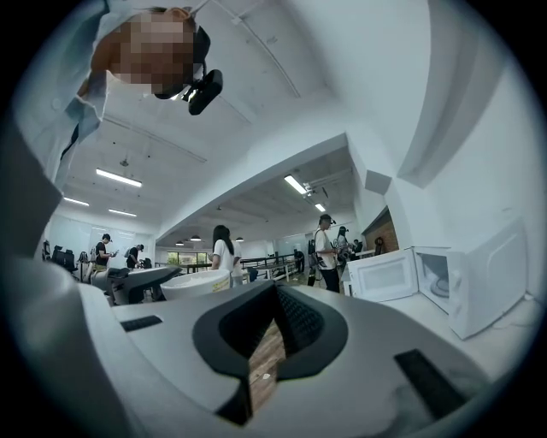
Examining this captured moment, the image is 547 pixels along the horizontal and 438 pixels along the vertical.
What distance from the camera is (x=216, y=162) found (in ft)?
7.491

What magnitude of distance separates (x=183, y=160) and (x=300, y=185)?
2.905 meters

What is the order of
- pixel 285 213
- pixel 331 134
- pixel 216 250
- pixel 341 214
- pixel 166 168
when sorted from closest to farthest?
1. pixel 331 134
2. pixel 216 250
3. pixel 166 168
4. pixel 341 214
5. pixel 285 213

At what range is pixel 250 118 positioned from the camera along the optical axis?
175.3cm

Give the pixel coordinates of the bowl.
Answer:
(195, 283)

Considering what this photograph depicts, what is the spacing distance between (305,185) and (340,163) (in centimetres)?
99.8

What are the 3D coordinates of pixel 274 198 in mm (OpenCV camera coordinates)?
(14, -631, 4367)

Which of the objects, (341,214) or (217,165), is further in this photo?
(341,214)

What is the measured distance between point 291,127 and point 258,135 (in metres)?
0.562

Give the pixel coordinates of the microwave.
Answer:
[444,278]

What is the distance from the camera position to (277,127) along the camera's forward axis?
1.530 m

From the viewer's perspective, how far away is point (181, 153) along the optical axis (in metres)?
2.335

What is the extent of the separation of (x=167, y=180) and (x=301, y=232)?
16.426 ft

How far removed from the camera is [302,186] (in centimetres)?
322.1

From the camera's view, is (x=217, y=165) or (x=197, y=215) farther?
(x=197, y=215)

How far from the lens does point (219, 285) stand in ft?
0.465

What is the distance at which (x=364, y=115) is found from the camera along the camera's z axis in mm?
740

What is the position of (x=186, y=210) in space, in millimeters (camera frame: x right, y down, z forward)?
(-2103, -135, 2755)

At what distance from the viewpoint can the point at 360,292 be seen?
21.48 inches
